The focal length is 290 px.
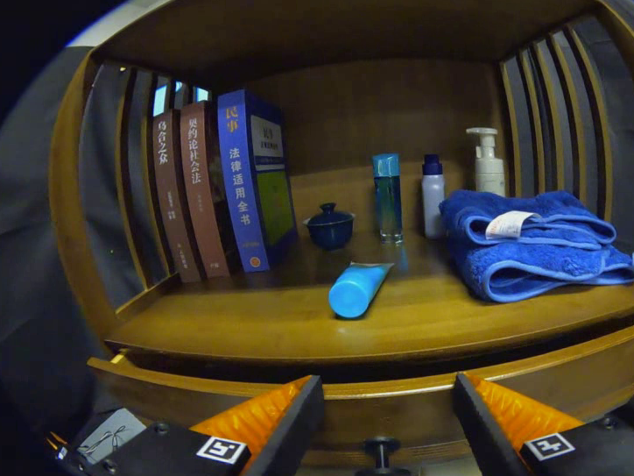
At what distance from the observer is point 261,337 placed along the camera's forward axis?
0.657 ft

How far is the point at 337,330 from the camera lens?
7.57 inches

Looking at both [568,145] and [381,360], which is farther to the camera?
[568,145]

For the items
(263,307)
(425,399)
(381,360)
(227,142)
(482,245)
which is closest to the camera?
(425,399)

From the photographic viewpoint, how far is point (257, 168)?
0.37m

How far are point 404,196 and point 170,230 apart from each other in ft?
1.25

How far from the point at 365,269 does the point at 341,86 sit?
0.41 metres

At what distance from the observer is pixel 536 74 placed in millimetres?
261

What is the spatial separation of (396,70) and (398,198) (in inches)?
11.79

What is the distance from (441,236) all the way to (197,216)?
1.106 ft

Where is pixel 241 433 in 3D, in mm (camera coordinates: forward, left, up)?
(82, 35, -81)

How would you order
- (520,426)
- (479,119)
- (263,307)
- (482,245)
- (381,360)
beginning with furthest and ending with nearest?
(479,119) → (263,307) → (482,245) → (381,360) → (520,426)

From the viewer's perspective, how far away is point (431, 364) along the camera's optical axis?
145mm

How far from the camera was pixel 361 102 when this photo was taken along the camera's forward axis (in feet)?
1.51

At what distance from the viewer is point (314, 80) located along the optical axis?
1.519 ft

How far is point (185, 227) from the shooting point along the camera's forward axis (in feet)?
1.16

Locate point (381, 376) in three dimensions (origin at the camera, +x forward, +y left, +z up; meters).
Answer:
(0.152, -0.035, -0.096)

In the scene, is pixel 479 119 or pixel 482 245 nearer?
pixel 482 245

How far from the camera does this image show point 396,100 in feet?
1.48

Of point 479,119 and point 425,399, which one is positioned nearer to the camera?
point 425,399

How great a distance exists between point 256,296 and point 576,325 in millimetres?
279

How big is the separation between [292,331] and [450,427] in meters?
0.13

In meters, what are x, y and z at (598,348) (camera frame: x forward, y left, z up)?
(0.084, -0.144, -0.064)
